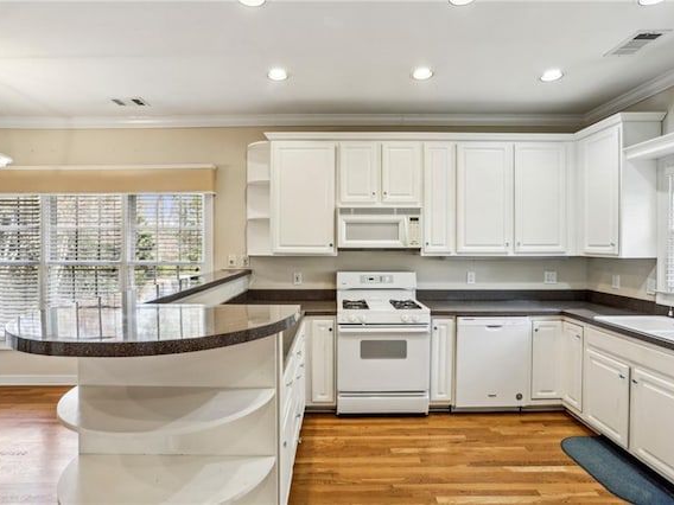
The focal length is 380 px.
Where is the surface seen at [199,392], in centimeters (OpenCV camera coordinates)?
(-54, 56, 154)

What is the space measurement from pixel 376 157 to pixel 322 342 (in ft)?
5.58

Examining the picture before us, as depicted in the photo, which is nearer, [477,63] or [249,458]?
[249,458]

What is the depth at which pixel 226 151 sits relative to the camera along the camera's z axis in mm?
3880

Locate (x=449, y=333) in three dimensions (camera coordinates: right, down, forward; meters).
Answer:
(0.95, 0.68, 3.15)

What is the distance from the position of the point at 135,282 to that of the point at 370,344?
8.30ft

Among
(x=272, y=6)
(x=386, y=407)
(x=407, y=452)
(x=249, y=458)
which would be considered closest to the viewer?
(x=249, y=458)

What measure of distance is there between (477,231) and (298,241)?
164cm

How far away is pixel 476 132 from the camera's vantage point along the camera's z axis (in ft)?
12.2

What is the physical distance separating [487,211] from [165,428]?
119 inches

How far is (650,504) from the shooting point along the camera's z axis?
2.03 meters

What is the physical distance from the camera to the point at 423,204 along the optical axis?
341cm

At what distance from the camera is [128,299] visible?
6.84 feet

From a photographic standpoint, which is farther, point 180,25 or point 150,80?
point 150,80

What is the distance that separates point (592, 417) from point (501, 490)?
107 cm

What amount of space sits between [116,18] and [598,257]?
4.12 m

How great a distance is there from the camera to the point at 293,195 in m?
3.44

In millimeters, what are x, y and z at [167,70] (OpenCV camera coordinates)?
(-1234, -1334, 2829)

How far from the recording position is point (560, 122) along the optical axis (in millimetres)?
3675

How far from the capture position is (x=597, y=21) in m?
2.10

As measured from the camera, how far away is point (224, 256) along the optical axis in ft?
12.8

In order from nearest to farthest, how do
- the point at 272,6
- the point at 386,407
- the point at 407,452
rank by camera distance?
the point at 272,6 → the point at 407,452 → the point at 386,407

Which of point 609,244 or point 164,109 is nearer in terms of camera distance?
point 609,244
